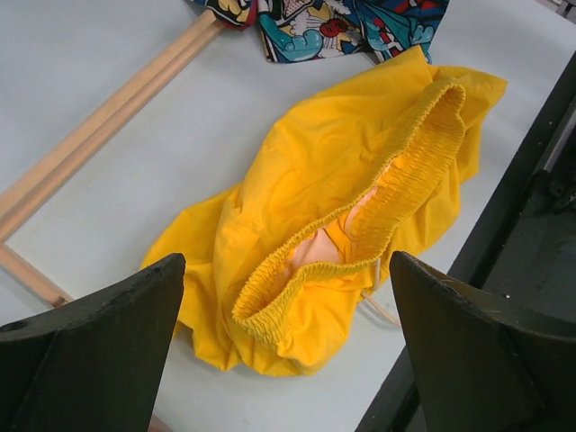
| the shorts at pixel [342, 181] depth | 38.0 cm |
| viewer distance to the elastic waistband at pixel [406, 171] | 39.5 cm |
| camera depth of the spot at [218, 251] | 33.2 cm |
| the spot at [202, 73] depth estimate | 46.7 cm |
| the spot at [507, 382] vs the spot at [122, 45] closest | The spot at [507, 382] |
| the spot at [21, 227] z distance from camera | 38.8 cm |
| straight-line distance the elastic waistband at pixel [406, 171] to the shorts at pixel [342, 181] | 7.7 cm |
